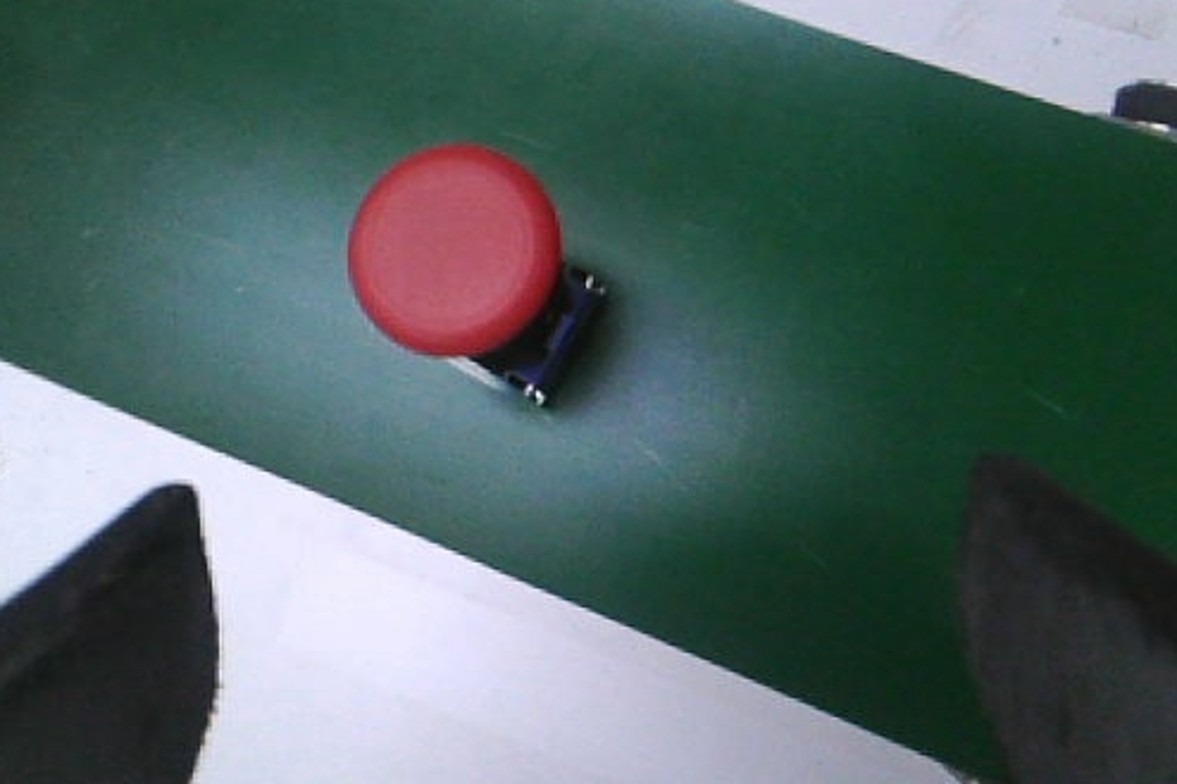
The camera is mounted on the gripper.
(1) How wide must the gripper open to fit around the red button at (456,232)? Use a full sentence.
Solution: The breadth of the red button at (456,232) is about 3.5 centimetres.
